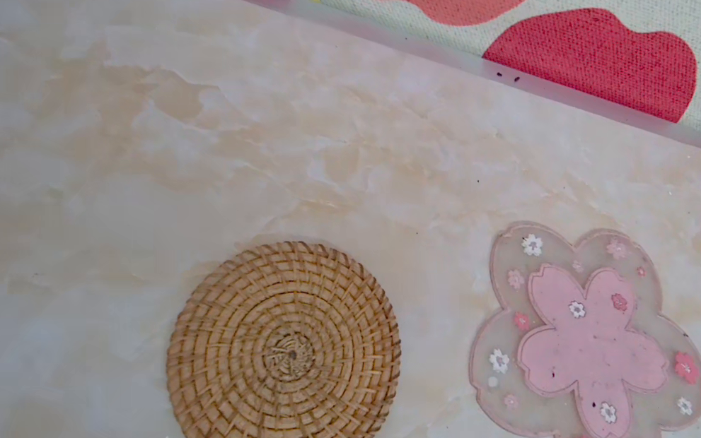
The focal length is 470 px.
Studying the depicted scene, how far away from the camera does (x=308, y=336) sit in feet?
0.796

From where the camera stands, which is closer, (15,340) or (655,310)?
(15,340)

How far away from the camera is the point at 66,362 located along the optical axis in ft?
0.761

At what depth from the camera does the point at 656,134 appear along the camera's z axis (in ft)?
1.119

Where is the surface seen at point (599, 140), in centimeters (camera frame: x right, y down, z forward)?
(18.8, -5.5, 33.0)

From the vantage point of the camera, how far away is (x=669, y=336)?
0.266m

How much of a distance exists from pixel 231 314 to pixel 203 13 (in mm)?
190

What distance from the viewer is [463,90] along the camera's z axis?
33.3 centimetres

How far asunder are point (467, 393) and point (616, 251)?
0.142m

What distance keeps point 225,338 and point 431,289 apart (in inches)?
4.26

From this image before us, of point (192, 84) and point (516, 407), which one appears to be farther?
point (192, 84)

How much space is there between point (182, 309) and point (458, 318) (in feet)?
0.455

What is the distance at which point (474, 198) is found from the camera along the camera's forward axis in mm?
294

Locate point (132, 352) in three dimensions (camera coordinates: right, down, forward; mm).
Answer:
(-95, 58, 237)

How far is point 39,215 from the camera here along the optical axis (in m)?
0.260

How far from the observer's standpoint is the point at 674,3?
303mm
